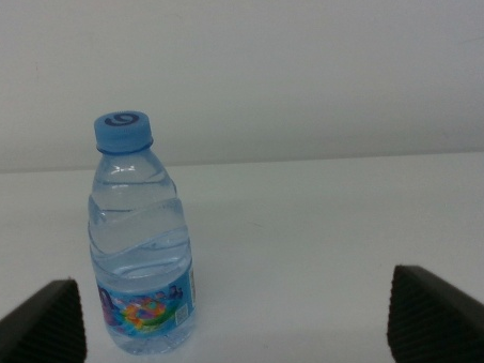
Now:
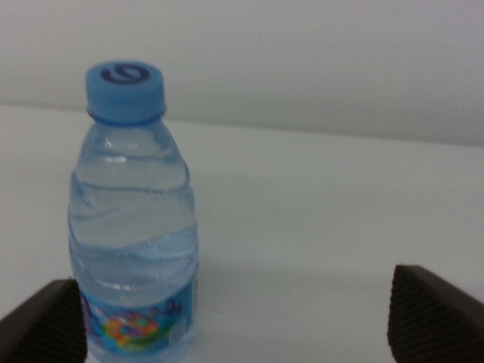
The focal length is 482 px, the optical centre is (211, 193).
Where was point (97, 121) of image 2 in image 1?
[105, 154]
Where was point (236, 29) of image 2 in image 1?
[209, 82]
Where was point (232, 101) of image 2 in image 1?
[214, 142]
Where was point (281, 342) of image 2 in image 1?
[268, 320]
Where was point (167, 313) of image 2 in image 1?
[171, 296]
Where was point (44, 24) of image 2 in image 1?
[47, 97]
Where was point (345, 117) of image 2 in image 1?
[313, 144]
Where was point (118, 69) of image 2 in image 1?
[116, 117]
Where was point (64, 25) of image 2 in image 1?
[64, 95]
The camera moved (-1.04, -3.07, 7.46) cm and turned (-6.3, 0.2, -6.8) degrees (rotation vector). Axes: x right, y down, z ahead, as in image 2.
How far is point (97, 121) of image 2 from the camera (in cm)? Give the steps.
Match in image 1: (105, 154)
Lens distortion: small
Without the rotation = (105, 154) rotated by (6.3, -0.2, 6.8) degrees = (110, 87)
Shift in y = 87 - 121 = -34 px
Pixels from centre = 87 - 193 = -106 px
Depth = (focal length * move down - pixels from centre * move ahead) / shift = (482 * (-3.07) - (-106) * 7.46) / (-34) = (-1479.74 - (-790.76)) / (-34) = -688.98 / (-34) = 20.3 cm
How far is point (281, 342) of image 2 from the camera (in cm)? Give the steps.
Match in image 1: (268, 320)
Lens distortion: small
Without the rotation = (268, 320) rotated by (6.3, -0.2, 6.8) degrees = (253, 270)
Shift in y = 270 - 342 = -72 px
Pixels from centre = 270 - 193 = 77 px
Depth = (focal length * move down - pixels from centre * move ahead) / shift = (482 * (-3.07) - 77 * 7.46) / (-72) = (-1479.74 - 574.42) / (-72) = -2054.16 / (-72) = 28.5 cm
